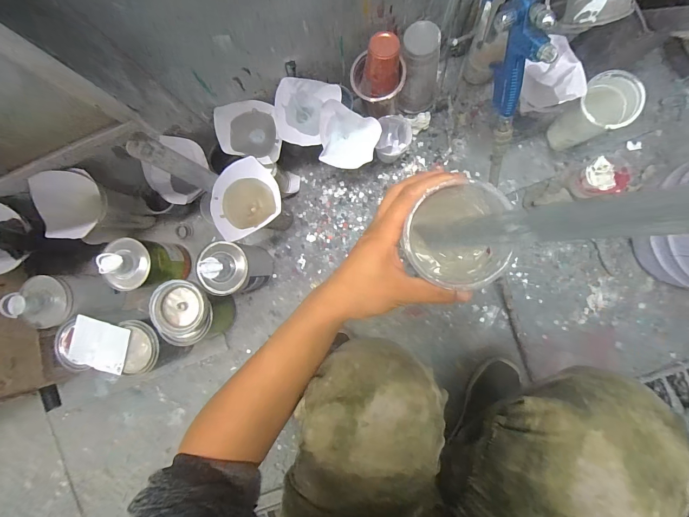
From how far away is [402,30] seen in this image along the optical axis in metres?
0.54

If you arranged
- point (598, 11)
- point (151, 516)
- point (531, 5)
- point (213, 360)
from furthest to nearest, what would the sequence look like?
point (213, 360) > point (598, 11) > point (531, 5) > point (151, 516)

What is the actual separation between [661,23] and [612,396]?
54.1cm

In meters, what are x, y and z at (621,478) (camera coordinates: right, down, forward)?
(0.231, 0.183, 0.261)

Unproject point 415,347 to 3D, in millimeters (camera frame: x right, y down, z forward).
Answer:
(152, 190, 668)

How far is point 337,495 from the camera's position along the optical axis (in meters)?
0.30

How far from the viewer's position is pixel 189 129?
58.5 cm

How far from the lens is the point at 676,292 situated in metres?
0.63

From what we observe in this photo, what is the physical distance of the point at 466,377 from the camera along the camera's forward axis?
670 mm

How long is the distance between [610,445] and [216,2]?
613mm

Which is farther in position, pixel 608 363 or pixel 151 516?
pixel 608 363

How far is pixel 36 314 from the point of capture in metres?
0.57

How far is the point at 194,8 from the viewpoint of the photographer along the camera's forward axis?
1.232 feet

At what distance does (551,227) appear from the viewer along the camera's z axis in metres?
0.20

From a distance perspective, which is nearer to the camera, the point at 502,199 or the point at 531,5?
the point at 502,199

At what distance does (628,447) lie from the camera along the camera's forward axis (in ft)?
0.85

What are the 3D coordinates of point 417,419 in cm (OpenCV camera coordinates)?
(6.5, 14.2, 27.7)

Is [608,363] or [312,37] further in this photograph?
[608,363]

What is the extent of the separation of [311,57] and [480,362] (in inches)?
26.57

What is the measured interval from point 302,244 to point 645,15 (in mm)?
676

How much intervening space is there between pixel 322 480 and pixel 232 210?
0.43m

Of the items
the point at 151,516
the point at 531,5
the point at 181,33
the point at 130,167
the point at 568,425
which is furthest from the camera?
the point at 130,167

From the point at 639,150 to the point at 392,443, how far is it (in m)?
0.77
